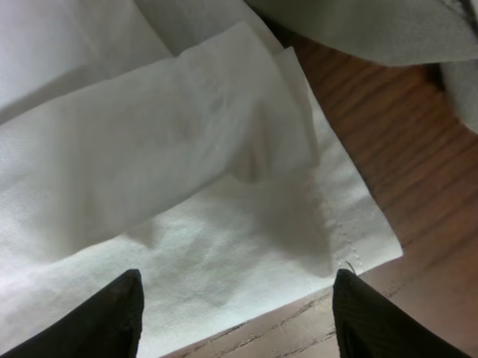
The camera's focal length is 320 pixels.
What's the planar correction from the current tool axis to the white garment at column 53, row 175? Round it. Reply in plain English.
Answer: In the end effector's frame, pointing the fingers straight at the white garment at column 53, row 175 calls for a shift of 0.06 m left and 0.03 m up.
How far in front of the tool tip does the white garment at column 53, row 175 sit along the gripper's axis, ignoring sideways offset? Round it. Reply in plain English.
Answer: Along the tool axis, the white garment at column 53, row 175 sits beyond the tool tip by 0.03 m.
